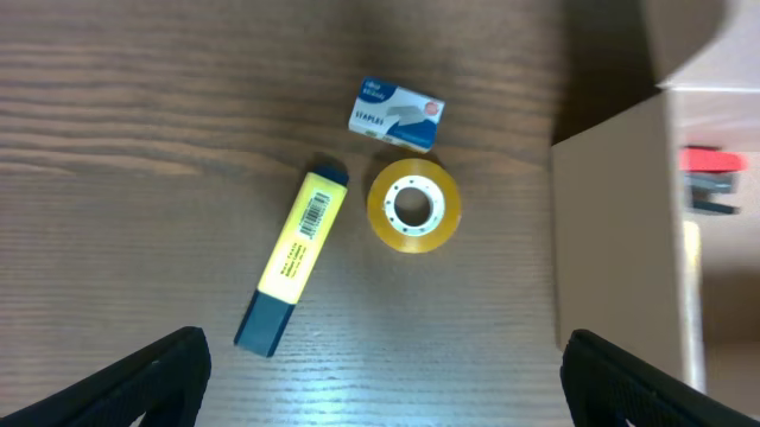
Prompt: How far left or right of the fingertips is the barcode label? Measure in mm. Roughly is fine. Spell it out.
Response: left thirty-six millimetres

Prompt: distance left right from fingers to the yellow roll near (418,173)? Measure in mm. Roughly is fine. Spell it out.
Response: right twenty-one millimetres

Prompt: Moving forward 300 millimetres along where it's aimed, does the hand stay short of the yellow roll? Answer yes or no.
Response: no

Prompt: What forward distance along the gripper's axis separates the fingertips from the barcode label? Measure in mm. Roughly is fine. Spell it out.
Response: one hundred thirty-six millimetres

